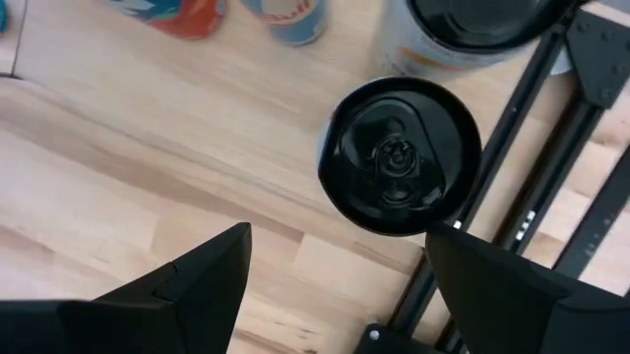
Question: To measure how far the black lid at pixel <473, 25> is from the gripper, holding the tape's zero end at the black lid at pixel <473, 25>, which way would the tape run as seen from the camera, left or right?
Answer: left

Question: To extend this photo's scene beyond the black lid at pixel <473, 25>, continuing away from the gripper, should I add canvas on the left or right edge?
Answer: right

